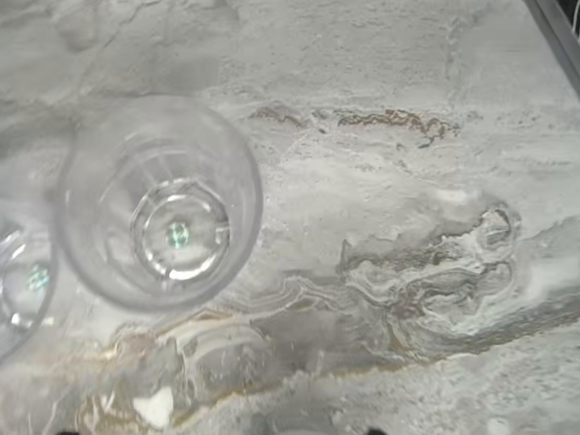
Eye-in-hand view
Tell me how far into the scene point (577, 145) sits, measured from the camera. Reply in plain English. From the viewpoint of this photo, point (577, 145) is 309 millimetres away.
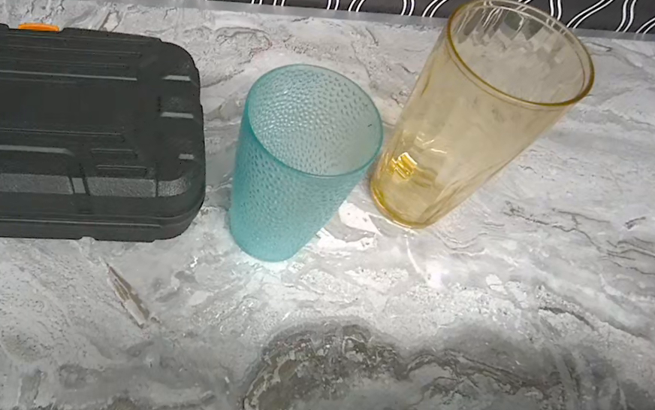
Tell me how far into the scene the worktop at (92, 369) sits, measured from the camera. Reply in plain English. From the viewpoint of this photo, the worktop at (92, 369) is 287 millimetres away.
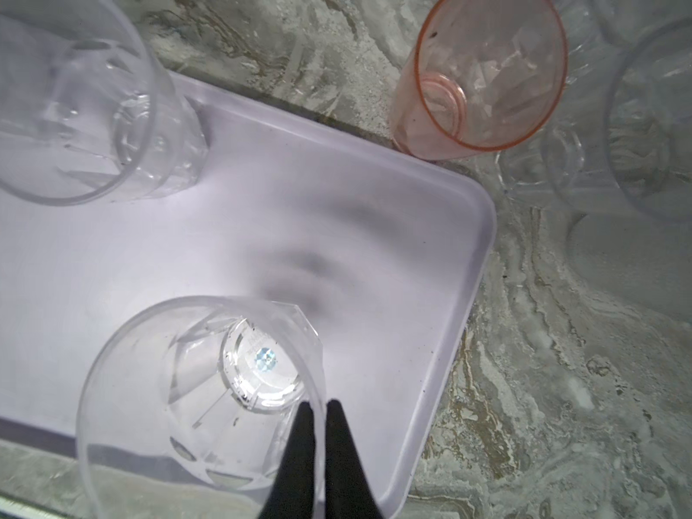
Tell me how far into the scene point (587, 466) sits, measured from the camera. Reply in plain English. From the viewpoint of this photo, point (587, 466) is 271 millimetres away.
